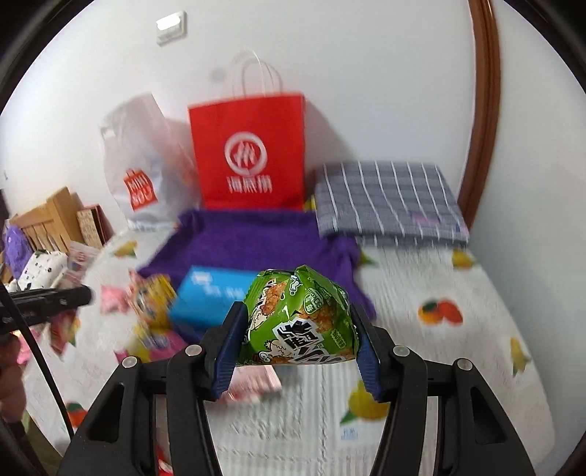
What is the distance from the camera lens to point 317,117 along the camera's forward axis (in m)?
0.455

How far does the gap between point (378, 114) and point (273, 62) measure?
0.270 meters

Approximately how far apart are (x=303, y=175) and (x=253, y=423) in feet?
1.387

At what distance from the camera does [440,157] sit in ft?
1.579

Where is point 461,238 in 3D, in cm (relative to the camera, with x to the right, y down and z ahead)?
(34.3, -2.4, 38.5)

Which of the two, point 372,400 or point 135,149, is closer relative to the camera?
point 372,400

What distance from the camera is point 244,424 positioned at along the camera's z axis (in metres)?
0.174

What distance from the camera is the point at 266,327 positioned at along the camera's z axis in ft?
0.291

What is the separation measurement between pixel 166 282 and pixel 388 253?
37.6 cm

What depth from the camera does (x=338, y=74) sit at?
38.4 centimetres

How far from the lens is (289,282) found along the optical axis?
0.097 metres

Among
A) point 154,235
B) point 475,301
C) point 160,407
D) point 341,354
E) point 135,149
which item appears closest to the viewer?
point 341,354

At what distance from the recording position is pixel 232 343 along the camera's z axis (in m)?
0.081

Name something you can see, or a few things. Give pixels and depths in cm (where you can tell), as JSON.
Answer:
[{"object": "red bag", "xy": [249, 154], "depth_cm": 40.5}, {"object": "wall switch", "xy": [171, 26]}]

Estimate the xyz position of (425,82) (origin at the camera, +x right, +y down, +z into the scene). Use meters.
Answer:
(0.303, -0.399, 0.364)

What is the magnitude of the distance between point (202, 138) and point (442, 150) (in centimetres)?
58.2

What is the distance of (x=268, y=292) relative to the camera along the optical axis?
10.0 cm
